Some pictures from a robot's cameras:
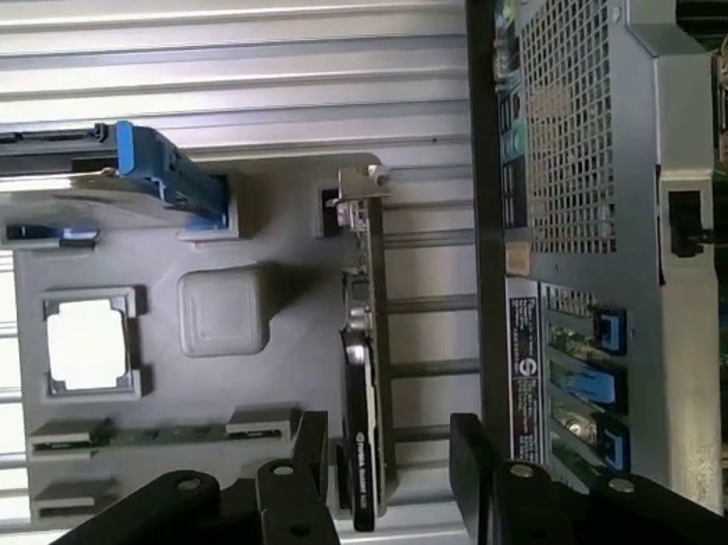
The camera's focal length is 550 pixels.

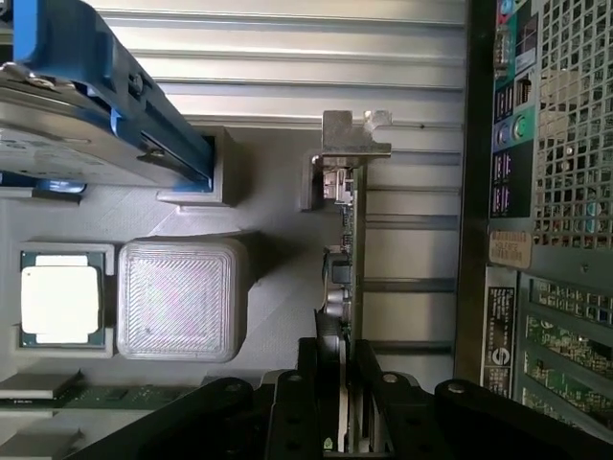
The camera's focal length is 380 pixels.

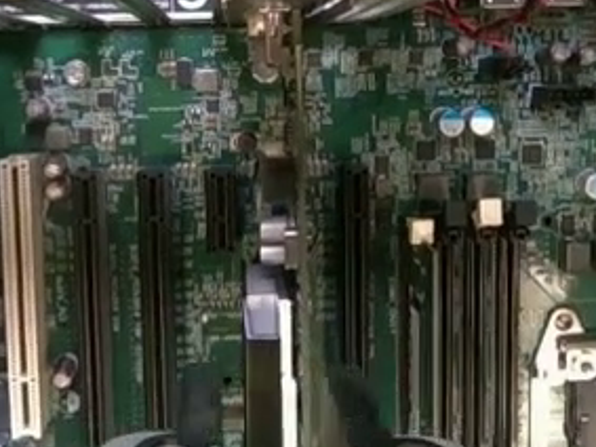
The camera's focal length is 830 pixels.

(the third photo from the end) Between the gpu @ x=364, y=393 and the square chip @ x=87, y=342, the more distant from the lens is the square chip.
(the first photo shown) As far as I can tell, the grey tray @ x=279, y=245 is 31.9 cm from the camera.
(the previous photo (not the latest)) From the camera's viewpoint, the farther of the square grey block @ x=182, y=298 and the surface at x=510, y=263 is the surface at x=510, y=263.
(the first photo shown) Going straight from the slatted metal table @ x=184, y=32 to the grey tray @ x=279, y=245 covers 14.2 cm.
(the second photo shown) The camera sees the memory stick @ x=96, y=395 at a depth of 21.0 cm.
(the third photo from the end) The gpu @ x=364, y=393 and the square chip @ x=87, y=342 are 16.3 cm apart.
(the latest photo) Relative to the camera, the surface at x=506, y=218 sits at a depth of 25.5 cm.
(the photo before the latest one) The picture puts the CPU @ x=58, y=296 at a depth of 20.6 cm.
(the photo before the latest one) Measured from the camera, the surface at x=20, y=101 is 8.4 cm away.
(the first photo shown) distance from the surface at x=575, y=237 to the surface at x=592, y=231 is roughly 1.5 cm
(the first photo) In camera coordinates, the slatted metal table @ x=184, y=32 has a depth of 32.0 cm.
